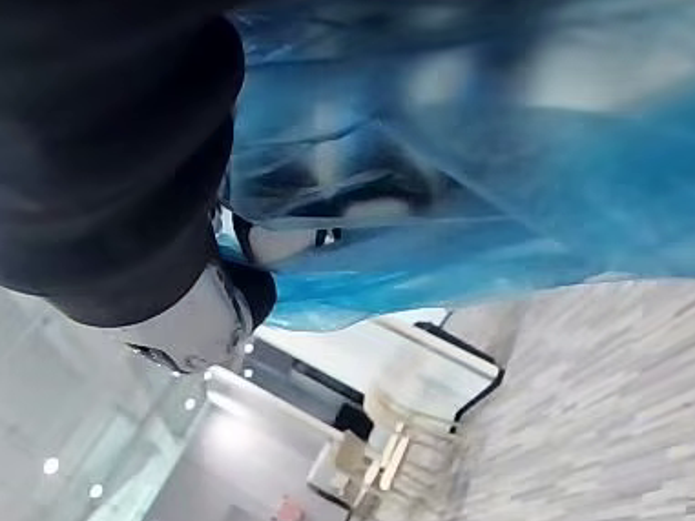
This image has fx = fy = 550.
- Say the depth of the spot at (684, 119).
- 0.122 metres.
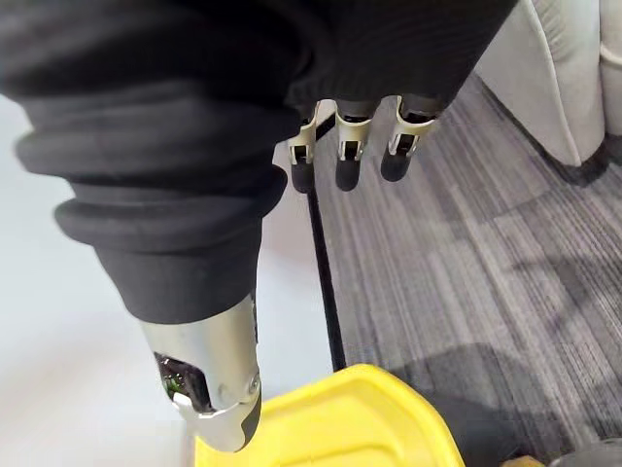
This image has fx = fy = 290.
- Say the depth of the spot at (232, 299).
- 0.064 metres.
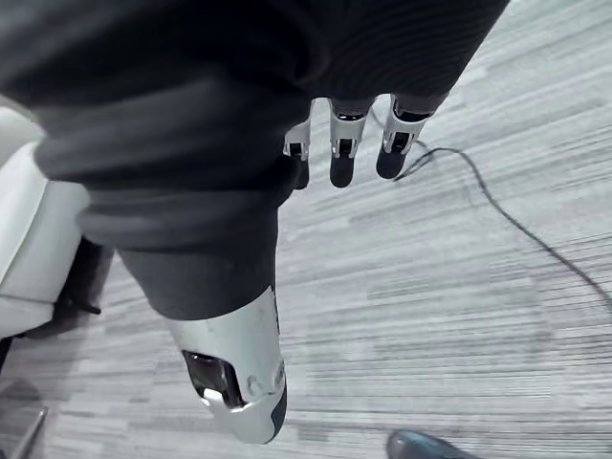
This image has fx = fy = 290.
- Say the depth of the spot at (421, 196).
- 0.633 metres.
